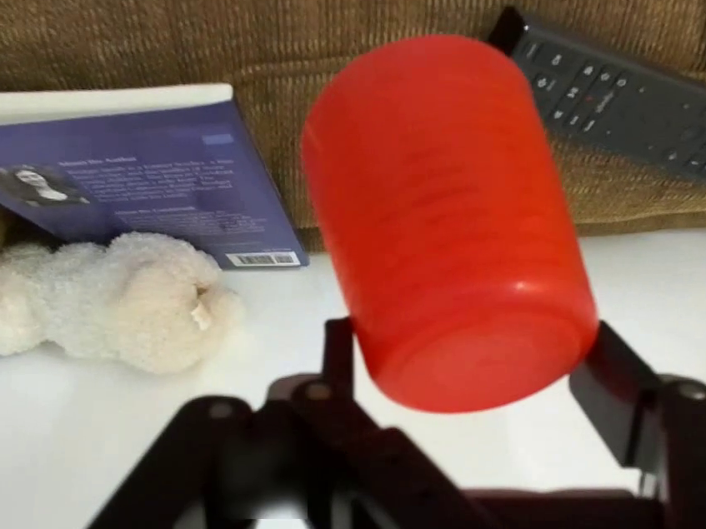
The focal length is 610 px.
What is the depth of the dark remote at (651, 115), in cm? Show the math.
Actual size ≈ 4.8 cm
Opposite edges: (634, 161), (668, 74)
Size in the image = √((668 − 634)² + (161 − 74)²) = 93 px
Depth = focal length × actual size / size in the image = 610 × 4.8 / 93 = 31.5 cm
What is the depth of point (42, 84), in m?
0.303
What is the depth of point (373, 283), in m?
0.152
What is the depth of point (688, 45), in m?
0.307
